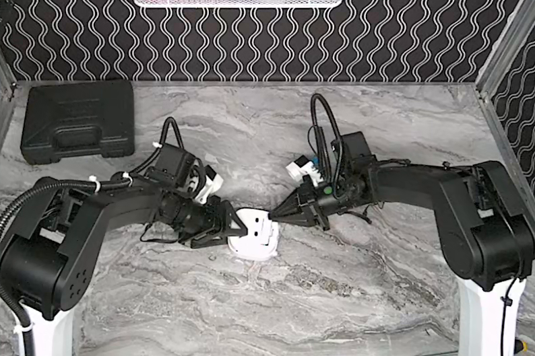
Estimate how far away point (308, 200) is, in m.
0.88
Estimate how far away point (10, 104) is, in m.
1.23
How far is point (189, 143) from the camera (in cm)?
113.5
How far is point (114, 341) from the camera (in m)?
0.85
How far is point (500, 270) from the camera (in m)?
0.59
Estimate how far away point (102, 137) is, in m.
1.06
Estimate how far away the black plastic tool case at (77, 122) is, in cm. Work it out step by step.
Edge pixels: (21, 124), (133, 120)
Actual size ≈ 23.8 cm
Size in the image = √((133 − 21)² + (124 − 120)²) = 112 px
Focal length ≈ 500 px
Depth = focal length × actual size / size in the image = 500 × 23.8 / 112 = 106.2 cm
